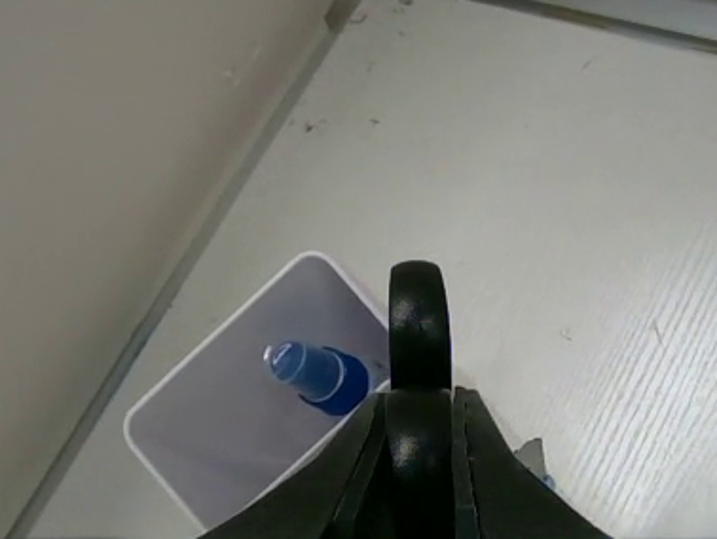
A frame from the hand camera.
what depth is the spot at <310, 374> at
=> Close to 25.0 cm.
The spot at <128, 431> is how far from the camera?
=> Somewhere near 26.5 cm.
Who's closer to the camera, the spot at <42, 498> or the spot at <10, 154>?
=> The spot at <10, 154>, I think.
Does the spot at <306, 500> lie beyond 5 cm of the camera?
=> yes
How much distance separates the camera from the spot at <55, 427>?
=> Estimated at 47.7 cm.
